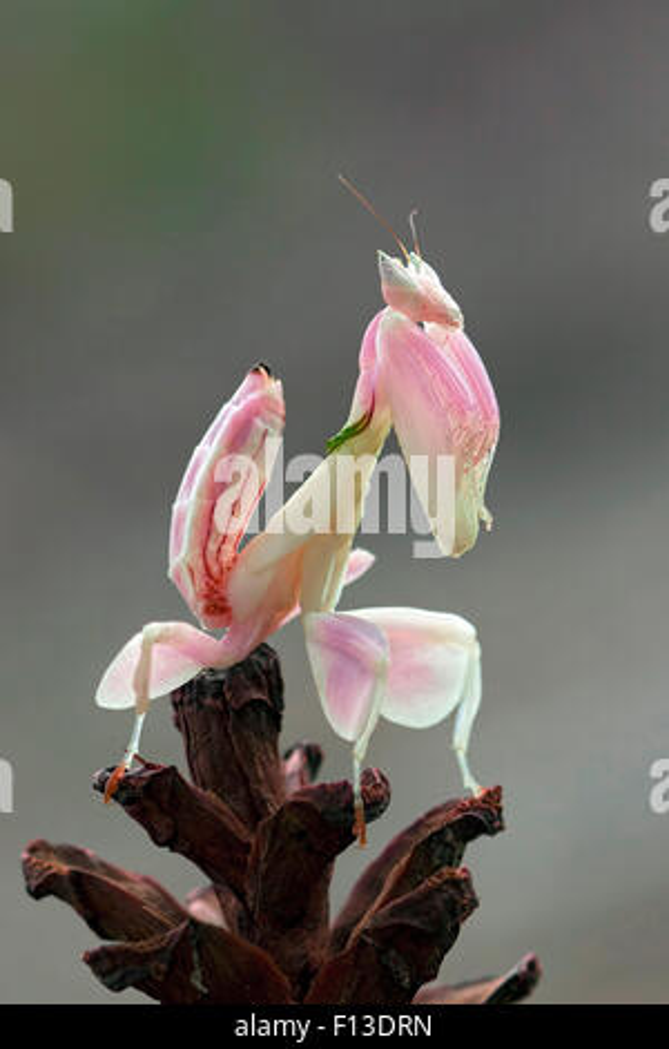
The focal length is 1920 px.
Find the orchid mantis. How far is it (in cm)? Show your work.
Pixel: (324, 532)
Edge pixels: (110, 795), (449, 295)
Apparent size = √((449 − 110)² + (795 − 295)²) = 604 px
Actual size ≈ 3.9 cm
Distance = focal length × actual size / apparent size = 1920 × 3.9 / 604 = 12.4 cm
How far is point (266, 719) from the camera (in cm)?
12.3
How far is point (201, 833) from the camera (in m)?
0.117
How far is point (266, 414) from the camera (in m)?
0.122
